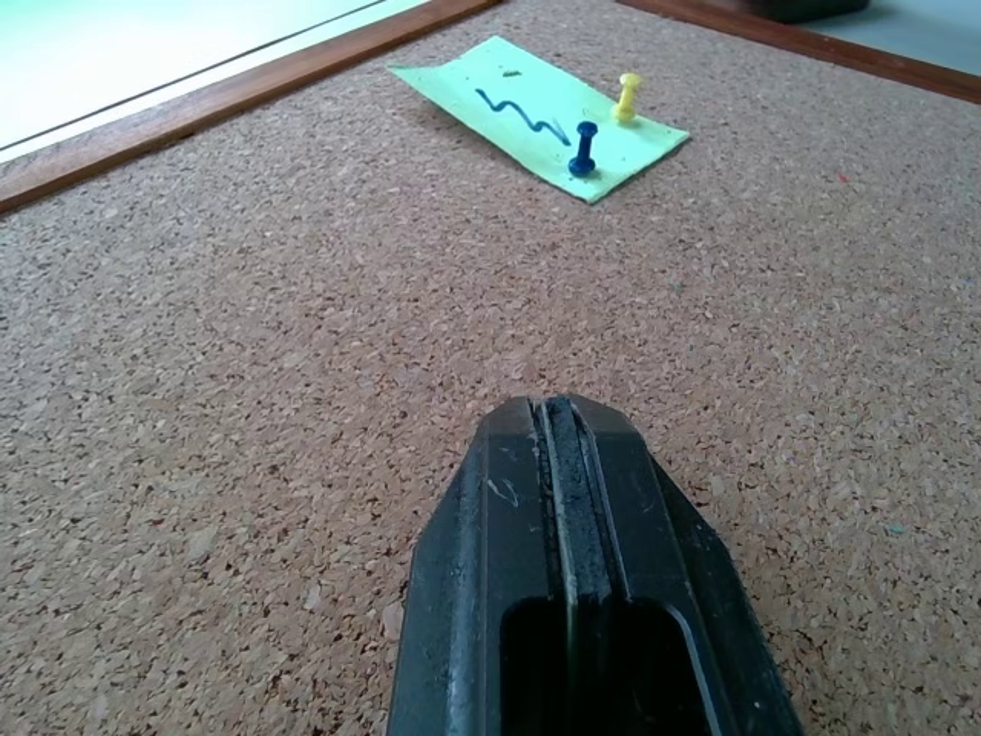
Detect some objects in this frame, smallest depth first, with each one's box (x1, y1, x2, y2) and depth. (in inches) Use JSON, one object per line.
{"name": "blue push pin", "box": [569, 121, 598, 178], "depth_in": 6.6}
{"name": "yellow push pin", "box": [612, 72, 642, 124], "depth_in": 7.4}
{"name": "green paper note", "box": [391, 37, 688, 202], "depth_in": 7.6}

